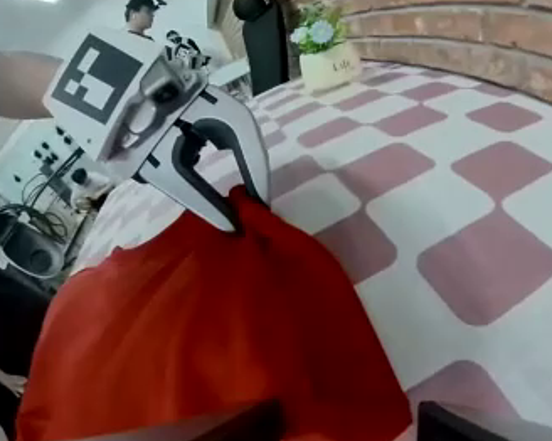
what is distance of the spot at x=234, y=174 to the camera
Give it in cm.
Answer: Roughly 36.6 cm.
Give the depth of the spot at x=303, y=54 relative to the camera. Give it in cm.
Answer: Maybe 49.3 cm.
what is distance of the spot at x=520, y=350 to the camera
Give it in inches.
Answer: Its depth is about 2.9 in.
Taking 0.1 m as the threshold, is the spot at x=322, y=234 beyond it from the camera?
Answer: yes
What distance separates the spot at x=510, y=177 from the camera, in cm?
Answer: Roughly 15.3 cm from the viewpoint.
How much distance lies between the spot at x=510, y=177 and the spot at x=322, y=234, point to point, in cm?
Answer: Estimated: 16.4 cm.
